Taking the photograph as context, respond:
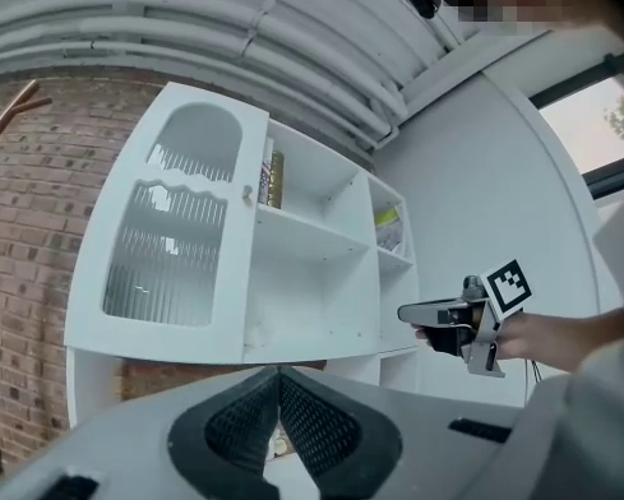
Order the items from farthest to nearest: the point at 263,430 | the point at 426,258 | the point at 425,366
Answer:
the point at 426,258 > the point at 425,366 > the point at 263,430

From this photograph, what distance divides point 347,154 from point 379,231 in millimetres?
748

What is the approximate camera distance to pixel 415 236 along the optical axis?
1.171 meters

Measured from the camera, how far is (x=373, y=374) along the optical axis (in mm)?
497

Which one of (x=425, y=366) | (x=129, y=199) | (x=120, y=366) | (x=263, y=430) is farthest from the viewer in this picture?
(x=425, y=366)

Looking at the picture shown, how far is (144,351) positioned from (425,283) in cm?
124.2

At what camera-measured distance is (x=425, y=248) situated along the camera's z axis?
110.4 cm

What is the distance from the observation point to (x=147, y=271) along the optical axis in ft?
0.780

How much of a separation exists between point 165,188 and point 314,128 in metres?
1.222

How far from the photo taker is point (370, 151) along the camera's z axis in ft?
5.313

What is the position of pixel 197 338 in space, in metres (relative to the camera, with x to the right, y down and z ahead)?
(-0.179, 0.140, 0.248)

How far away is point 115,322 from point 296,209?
704 millimetres

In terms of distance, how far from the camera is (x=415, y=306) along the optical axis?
276mm

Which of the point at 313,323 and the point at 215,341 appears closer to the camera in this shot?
the point at 215,341

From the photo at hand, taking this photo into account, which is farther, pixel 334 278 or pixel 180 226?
pixel 334 278

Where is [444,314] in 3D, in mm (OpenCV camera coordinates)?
(189, 84, 242)

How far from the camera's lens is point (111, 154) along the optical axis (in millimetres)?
461

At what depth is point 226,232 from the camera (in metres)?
0.332

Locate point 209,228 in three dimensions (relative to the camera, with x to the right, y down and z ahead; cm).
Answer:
(-18.4, -4.2, 32.0)

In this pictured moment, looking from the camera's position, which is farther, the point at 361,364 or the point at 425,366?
the point at 425,366

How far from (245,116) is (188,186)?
0.934 ft

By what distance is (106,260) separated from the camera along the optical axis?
196mm

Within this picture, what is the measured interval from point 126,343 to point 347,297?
0.605 m
